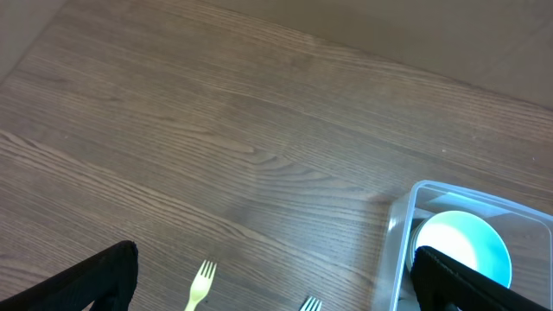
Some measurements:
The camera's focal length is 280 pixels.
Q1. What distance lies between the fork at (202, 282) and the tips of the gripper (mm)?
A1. 352 millimetres

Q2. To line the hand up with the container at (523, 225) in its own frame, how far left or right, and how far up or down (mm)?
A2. Right 324 millimetres and down 172 millimetres

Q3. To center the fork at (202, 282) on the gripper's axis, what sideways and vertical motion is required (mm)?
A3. Left 107 millimetres and down 264 millimetres

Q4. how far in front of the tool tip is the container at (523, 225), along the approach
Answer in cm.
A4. 21.9 centimetres

